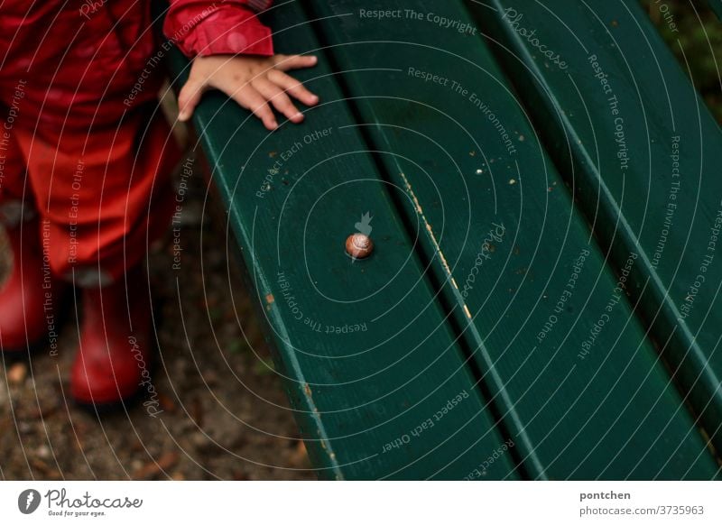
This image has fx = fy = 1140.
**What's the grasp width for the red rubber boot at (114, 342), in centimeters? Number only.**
8.1

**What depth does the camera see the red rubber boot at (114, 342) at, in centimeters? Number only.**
131.3

